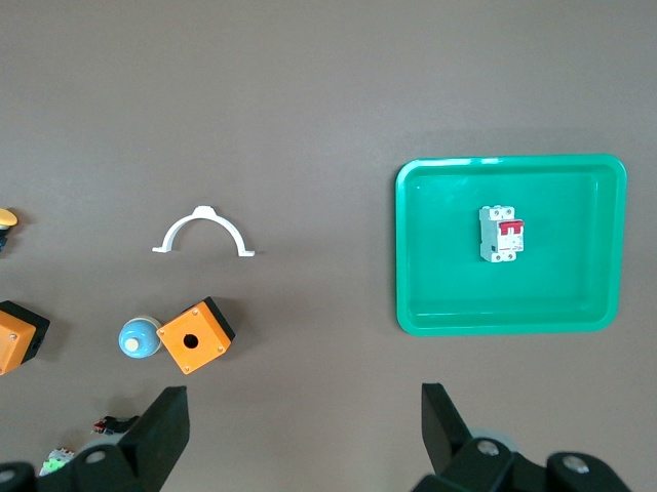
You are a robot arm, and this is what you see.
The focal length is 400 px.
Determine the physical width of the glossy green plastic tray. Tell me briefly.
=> roughly 32.6 centimeters
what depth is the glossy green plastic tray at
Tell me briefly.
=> I'd estimate 61.0 centimeters.
